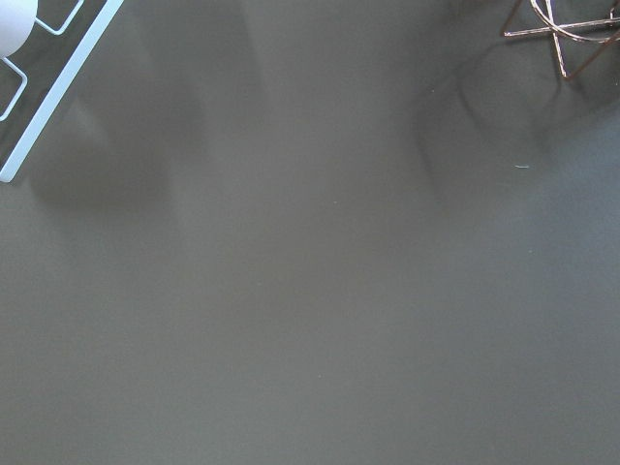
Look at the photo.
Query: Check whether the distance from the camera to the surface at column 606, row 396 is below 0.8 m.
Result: Yes
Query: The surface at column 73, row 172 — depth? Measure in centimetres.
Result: ~36.8 cm
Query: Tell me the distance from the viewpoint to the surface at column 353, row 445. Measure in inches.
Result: ~12.9 in
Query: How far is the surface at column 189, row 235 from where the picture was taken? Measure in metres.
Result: ~0.355 m
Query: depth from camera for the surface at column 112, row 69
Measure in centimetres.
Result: ~37.8 cm
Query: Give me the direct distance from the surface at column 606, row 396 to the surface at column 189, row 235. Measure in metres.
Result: ~0.329 m
